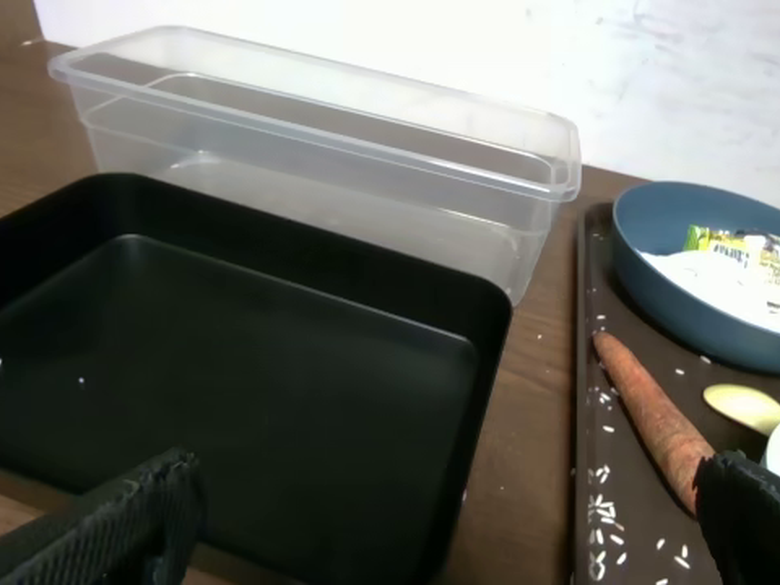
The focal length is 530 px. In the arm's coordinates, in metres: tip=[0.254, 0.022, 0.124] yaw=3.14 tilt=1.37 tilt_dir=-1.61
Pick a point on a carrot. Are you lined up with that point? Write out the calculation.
Carrot: pixel (676, 444)
Spot straight below the gripper: below the picture
Gap right in the picture ≈ 0.135 m
Gap up in the picture ≈ 0.105 m
Picture right, in the arm's axes = (cos(yaw), sin(yaw)) = (cos(3.14), sin(3.14)) = (-1.000, 0.002)
Picture up, in the arm's axes = (-sin(yaw), cos(yaw)) = (-0.002, -1.000)
Move = gap right × picture right + gap up × picture up = 0.135 × (-1.000, 0.002) + 0.105 × (-0.002, -1.000) = (-0.135, -0.105) m
New position = tip + move = (0.254, 0.022) + (-0.135, -0.105) = (0.119, -0.083) m
Length of the move = √((-0.135)² + (-0.105)²) = 0.171 m
Lined up (within 0.02 m)? 0.171 ≥ 0.02, so no
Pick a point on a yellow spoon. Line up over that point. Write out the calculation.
Yellow spoon: pixel (741, 403)
Spot straight below the gripper: below the picture
Gap right in the picture ≈ 0.199 m
Gap up in the picture ≈ 0.150 m
Picture right, in the arm's axes = (cos(yaw), sin(yaw)) = (cos(3.14), sin(3.14)) = (-1.000, 0.002)
Picture up, in the arm's axes = (-sin(yaw), cos(yaw)) = (-0.002, -1.000)
Move = gap right × picture right + gap up × picture up = 0.199 × (-1.000, 0.002) + 0.150 × (-0.002, -1.000) = (-0.199, -0.150) m
New position = tip + move = (0.254, 0.022) + (-0.199, -0.150) = (0.055, -0.128) m
Length of the move = √((-0.199)² + (-0.150)²) = 0.249 m
Lined up to begin with (within 0.02 m)? 0.249 ≥ 0.02, so no
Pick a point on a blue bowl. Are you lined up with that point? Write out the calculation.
Blue bowl: pixel (658, 208)
Spot straight below the gripper: below the picture
Gap right in the picture ≈ 0.194 m
Gap up in the picture ≈ 0.337 m
Picture right, in the arm's axes = (cos(yaw), sin(yaw)) = (cos(3.14), sin(3.14)) = (-1.000, 0.002)
Picture up, in the arm's axes = (-sin(yaw), cos(yaw)) = (-0.002, -1.000)
Move = gap right × picture right + gap up × picture up = 0.194 × (-1.000, 0.002) + 0.337 × (-0.002, -1.000) = (-0.195, -0.337) m
New position = tip + move = (0.254, 0.022) + (-0.195, -0.337) = (0.059, -0.315) m
Length of the move = √((-0.195)² + (-0.337)²) = 0.389 m
Lined up (within 0.02 m)? 0.389 ≥ 0.02, so no
